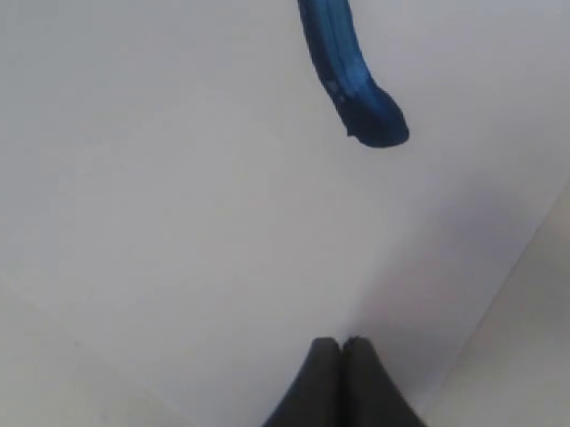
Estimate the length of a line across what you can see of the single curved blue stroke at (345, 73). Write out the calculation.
Real size: about 1.3 cm
Opposite edges: (322, 85), (365, 64)
Size in the image = sqrt((365 - 322)^2 + (85 - 64)^2) = 48 px
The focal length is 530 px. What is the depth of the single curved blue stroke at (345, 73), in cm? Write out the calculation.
Depth = focal length * real size / size in the image = 530 * 1.3 / 48 = 14.4 cm
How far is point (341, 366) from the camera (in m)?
0.10
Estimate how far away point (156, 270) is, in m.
0.14
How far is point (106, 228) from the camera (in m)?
0.14
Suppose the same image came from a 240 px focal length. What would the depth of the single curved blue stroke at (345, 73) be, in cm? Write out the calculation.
Depth = focal length * real size / size in the image = 240 * 1.3 / 48 = 6.5 cm
